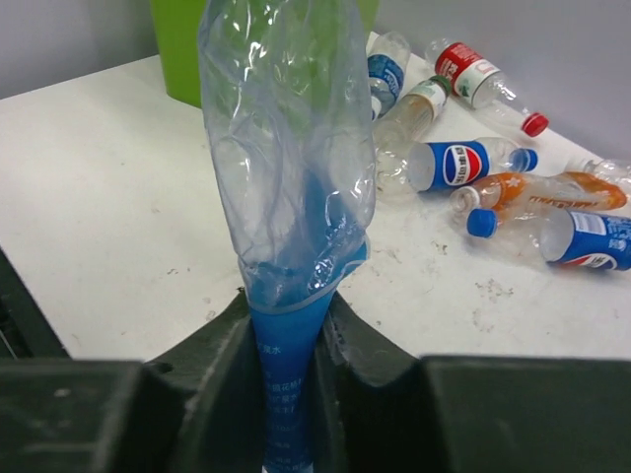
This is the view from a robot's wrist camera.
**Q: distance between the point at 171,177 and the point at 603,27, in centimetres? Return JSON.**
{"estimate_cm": 58.8}

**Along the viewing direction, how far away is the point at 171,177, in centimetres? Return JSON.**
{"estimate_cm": 48.3}

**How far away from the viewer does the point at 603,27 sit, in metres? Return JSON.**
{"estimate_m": 0.570}

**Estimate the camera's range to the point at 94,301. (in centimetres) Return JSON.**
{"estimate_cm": 37.0}

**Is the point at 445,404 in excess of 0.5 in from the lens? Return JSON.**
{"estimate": true}

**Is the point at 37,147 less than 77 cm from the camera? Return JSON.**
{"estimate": true}

